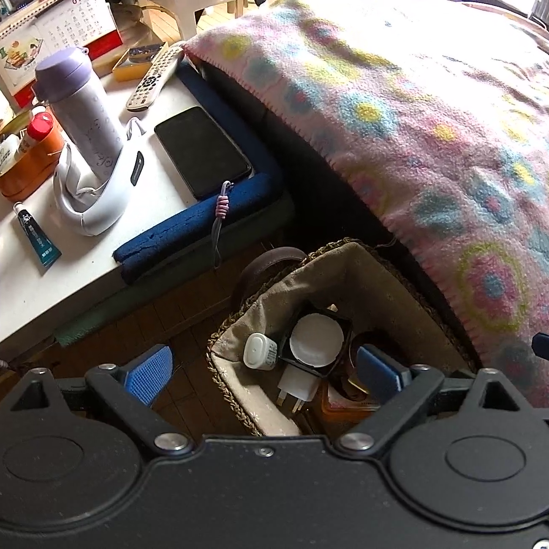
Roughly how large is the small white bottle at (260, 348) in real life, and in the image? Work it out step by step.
True size ≈ 3.1 cm
Edge pixels: (258, 369), (263, 334)
Apparent size = √((263 − 258)² + (369 − 334)²) = 35 px
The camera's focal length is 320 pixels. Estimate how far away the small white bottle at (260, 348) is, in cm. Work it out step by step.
Distance from the camera = focal length × true size ÷ apparent size = 320 × 3.1 ÷ 35 = 28.3 cm
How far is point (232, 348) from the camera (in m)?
0.275
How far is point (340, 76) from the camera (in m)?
0.305
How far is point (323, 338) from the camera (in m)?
0.309
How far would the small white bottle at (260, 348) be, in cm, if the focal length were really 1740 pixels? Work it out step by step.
Distance from the camera = focal length × true size ÷ apparent size = 1740 × 3.1 ÷ 35 = 154.1 cm
